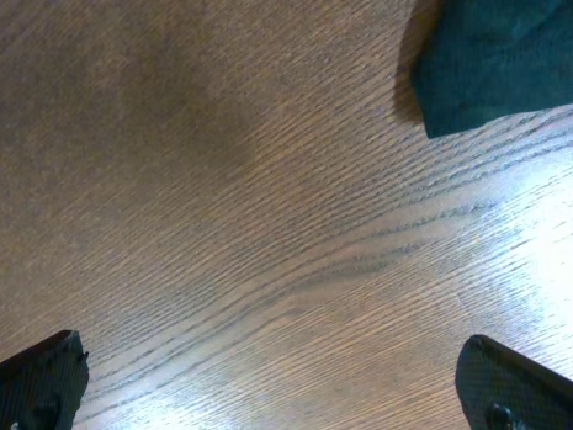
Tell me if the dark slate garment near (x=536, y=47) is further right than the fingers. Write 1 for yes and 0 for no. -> 1
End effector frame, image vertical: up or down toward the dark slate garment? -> up
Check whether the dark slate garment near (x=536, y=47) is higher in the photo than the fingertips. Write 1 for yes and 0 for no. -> 1
